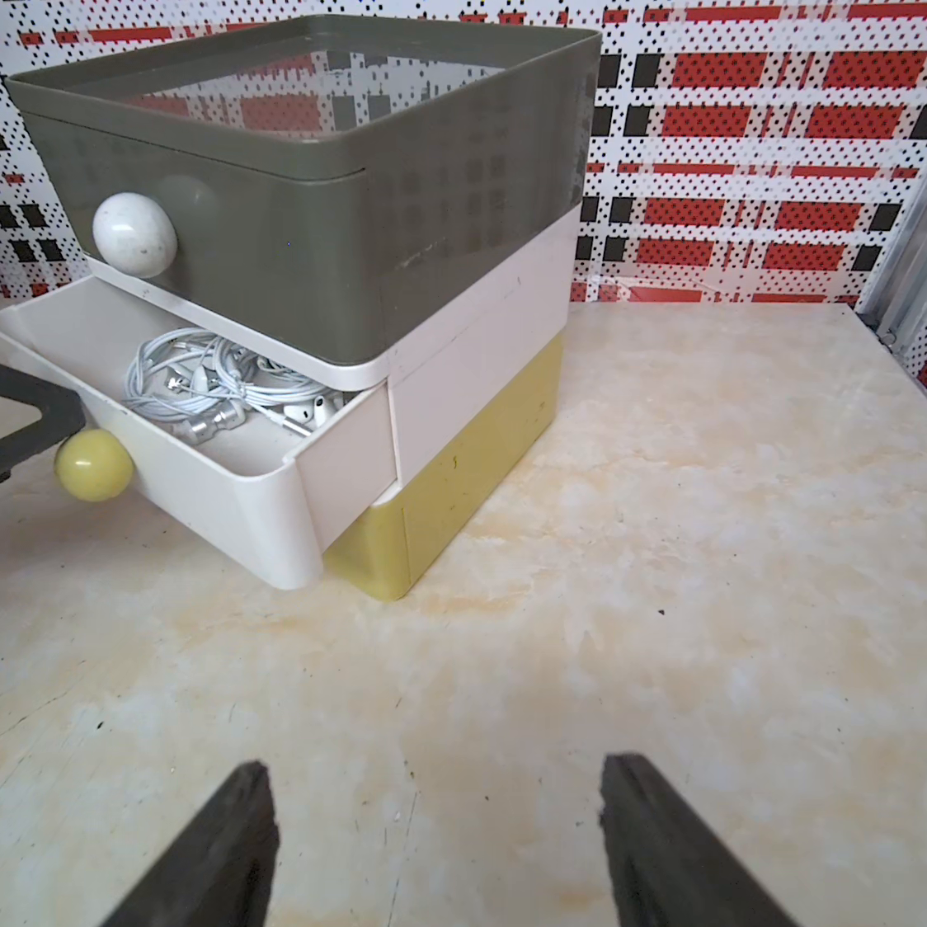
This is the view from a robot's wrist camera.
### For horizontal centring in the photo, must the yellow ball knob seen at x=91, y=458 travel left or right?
right

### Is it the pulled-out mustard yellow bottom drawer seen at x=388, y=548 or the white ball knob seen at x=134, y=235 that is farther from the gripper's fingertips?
the white ball knob

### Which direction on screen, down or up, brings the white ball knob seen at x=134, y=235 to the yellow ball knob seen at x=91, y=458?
down

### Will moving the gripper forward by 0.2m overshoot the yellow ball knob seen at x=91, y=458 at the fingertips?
yes

